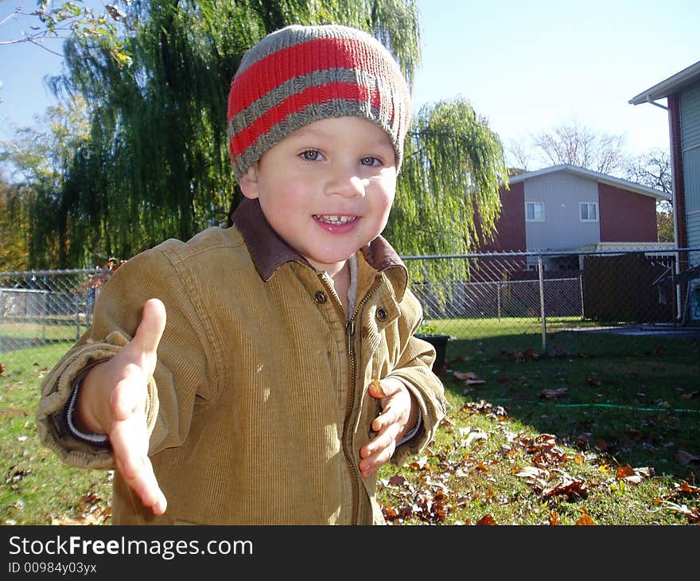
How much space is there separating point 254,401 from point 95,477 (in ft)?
11.0

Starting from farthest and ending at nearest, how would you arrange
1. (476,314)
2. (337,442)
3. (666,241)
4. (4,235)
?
(666,241)
(476,314)
(4,235)
(337,442)

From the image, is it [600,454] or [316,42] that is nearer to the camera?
[316,42]

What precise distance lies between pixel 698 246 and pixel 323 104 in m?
18.2

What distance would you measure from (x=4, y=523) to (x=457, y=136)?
12.0 metres

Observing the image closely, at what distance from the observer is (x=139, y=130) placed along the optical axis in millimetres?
10656

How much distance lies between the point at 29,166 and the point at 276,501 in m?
15.6

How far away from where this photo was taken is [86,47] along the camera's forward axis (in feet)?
33.9

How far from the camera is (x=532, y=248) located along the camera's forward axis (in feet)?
107

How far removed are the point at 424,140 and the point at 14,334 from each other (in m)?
9.02

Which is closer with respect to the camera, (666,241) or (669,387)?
(669,387)

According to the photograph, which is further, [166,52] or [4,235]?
[4,235]

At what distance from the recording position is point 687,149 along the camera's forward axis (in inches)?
665

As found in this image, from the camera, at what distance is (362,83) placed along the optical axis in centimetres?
152

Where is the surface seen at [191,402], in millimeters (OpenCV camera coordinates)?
(-336, 237, 1243)

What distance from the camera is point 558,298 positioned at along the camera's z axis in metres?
21.2

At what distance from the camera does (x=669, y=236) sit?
41.2m

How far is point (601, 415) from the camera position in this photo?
18.2ft

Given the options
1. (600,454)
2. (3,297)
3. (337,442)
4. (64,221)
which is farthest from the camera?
(64,221)

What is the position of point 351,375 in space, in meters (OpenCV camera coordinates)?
(0.00, 0.21, 1.47)

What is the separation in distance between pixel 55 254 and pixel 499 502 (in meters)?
10.9

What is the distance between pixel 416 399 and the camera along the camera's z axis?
5.44 ft

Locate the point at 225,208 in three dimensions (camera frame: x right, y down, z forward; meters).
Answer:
(-2.41, -1.59, 11.34)
